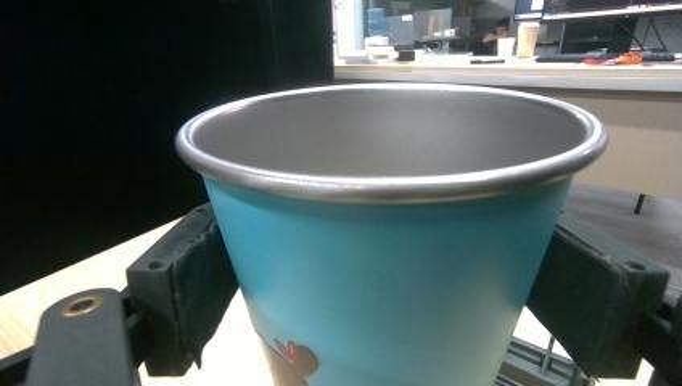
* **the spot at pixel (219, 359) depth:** 12 inches
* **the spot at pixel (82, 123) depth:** 30 inches
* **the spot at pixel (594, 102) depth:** 47 inches
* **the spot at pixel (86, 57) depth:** 29 inches
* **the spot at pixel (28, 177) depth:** 28 inches
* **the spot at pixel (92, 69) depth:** 30 inches
